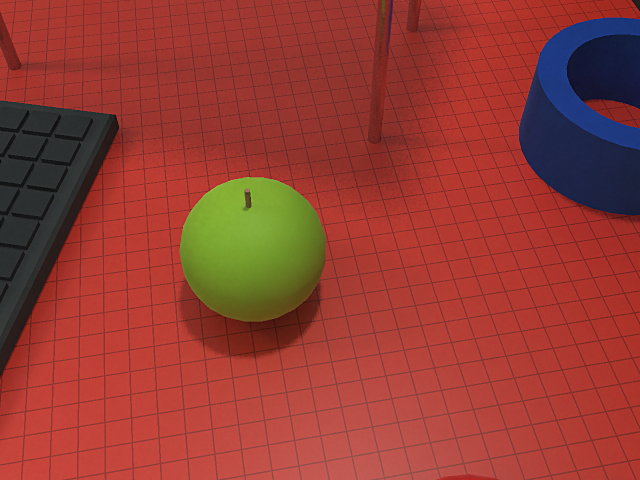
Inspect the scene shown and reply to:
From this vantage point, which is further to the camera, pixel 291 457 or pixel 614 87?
pixel 614 87

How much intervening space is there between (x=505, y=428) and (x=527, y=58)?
0.256 metres

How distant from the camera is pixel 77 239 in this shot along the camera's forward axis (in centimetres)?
39.3

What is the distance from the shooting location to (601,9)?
514mm

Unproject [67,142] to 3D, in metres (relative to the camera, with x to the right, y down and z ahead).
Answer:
(-0.138, -0.053, 0.412)

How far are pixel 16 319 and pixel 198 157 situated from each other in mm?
136

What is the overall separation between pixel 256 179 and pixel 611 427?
0.628 ft

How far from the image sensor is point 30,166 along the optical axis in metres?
0.401

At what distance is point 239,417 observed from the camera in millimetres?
333

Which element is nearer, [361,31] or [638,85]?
[638,85]

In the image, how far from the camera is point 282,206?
32.8 cm

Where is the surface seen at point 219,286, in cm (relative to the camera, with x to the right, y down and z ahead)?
(-4.3, 2.0, 32.3)

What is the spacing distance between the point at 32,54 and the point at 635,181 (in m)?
0.370

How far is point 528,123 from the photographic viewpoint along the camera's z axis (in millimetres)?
419

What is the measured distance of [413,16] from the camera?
48.9 centimetres

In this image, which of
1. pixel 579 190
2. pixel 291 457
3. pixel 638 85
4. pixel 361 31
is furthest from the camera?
pixel 361 31

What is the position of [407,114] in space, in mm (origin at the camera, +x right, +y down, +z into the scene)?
(52, -75, 451)

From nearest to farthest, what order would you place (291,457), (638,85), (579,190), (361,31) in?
(291,457) < (579,190) < (638,85) < (361,31)

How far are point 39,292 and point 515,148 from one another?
10.62 inches

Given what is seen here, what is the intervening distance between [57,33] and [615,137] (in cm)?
35.3

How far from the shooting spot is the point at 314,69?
0.476 metres

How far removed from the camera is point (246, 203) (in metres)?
0.323

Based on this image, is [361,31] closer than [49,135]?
No
